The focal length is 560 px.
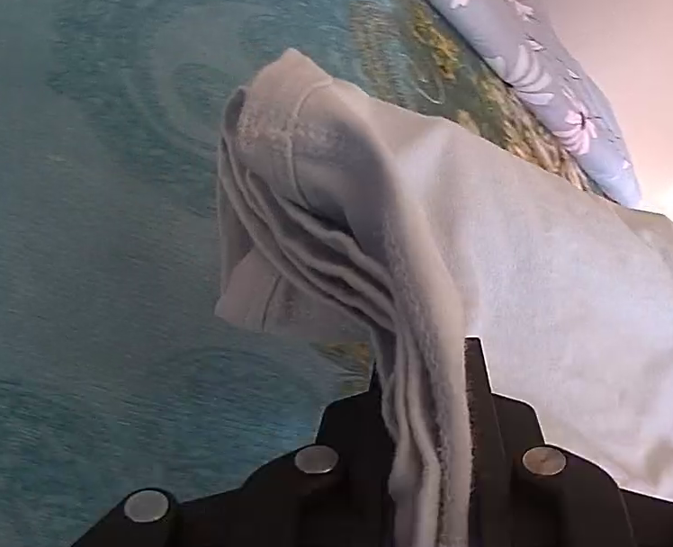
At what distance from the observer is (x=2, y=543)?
0.13 metres

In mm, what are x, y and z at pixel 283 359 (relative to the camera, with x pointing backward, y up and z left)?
(-243, -38, 24)

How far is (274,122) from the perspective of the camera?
0.356ft

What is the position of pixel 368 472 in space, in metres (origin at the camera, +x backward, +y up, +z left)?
(-0.090, -0.034, -0.005)

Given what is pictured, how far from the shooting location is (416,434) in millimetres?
89

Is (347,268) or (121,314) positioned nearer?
(347,268)

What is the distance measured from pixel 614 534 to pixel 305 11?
0.41 m

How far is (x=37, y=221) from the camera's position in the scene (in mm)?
173

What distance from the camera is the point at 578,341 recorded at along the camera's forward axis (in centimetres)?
16.8

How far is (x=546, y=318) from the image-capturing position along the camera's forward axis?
16.2 centimetres

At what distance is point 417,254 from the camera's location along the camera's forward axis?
9.8 cm

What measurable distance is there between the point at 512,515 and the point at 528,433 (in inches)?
0.75

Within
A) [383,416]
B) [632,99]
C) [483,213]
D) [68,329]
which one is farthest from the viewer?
[632,99]

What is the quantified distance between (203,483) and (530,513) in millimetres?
145

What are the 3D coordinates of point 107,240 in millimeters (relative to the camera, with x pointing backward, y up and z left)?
(-195, 10, 86)

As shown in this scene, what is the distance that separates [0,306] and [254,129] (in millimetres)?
110

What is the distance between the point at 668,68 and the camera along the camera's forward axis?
89.31 inches

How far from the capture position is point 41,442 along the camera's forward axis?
0.494 feet

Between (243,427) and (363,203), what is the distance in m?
0.14

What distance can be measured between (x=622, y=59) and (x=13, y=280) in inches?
119.70

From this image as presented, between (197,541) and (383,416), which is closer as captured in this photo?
(197,541)

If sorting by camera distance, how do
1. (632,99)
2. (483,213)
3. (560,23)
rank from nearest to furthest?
(483,213)
(632,99)
(560,23)

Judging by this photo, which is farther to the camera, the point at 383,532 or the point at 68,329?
the point at 68,329
